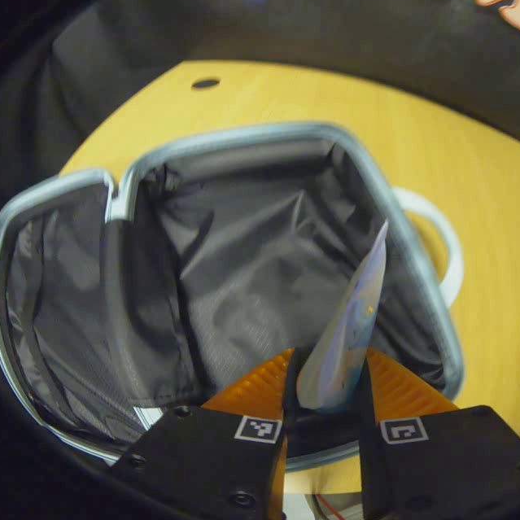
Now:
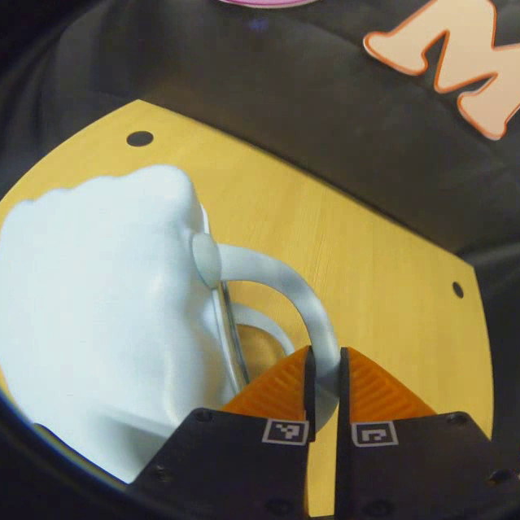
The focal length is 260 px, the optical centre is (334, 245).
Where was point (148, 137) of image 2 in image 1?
[213, 81]
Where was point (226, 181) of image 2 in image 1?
[313, 102]
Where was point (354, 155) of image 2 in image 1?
[428, 63]
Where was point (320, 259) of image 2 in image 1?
[432, 158]
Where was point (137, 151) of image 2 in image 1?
[207, 93]
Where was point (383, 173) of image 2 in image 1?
[460, 78]
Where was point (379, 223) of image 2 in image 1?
[468, 128]
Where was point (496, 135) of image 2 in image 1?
out of view
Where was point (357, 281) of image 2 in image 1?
[473, 178]
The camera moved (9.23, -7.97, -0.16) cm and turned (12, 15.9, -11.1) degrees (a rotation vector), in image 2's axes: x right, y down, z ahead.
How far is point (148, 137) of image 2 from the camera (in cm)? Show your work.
Match in image 1: (213, 81)
Lens distortion: too large to triangulate
Depth ≈ 37.6 cm
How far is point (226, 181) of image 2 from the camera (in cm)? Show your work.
Match in image 1: (313, 102)
Lens distortion: too large to triangulate
Depth ≈ 43.2 cm
